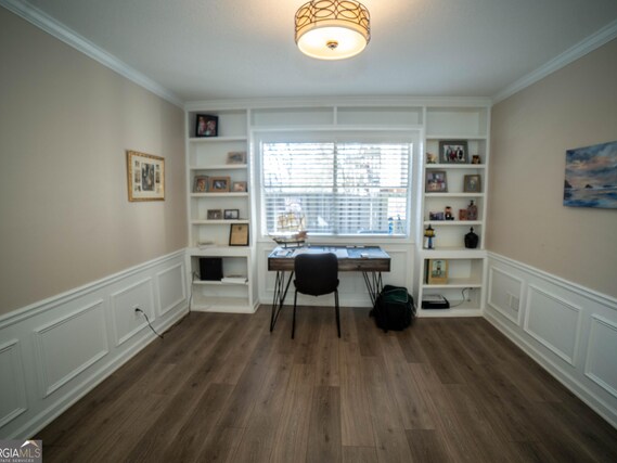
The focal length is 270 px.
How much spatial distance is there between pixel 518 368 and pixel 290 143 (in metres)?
3.29

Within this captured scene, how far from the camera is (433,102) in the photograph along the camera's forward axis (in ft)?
9.96

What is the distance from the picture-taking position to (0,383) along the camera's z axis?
1593 millimetres

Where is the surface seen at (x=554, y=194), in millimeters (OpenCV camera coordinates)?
(2041, -306, 2174)

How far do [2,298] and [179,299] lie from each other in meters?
1.77

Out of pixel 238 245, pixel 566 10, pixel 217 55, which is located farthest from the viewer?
pixel 238 245

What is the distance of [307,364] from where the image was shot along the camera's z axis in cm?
237

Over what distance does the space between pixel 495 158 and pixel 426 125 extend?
851 millimetres

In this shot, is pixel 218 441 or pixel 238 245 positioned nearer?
pixel 218 441

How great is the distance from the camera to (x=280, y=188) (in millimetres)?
3570

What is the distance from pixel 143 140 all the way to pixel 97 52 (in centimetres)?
72

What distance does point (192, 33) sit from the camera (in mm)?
1923

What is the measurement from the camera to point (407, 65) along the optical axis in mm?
2304

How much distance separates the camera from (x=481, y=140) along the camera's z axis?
314 centimetres

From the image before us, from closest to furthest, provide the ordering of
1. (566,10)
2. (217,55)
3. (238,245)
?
(566,10)
(217,55)
(238,245)

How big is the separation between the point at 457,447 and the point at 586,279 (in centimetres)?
152

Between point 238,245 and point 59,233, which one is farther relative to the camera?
point 238,245

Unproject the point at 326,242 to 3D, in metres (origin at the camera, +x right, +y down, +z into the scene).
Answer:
(0.25, 0.14, 3.56)

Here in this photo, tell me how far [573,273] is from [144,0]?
3.43 m

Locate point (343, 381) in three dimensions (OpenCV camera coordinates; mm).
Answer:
(279, 1179, 2145)

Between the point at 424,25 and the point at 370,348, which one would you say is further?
the point at 370,348

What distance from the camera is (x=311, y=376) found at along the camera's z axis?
2206mm

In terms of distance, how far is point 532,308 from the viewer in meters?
2.41
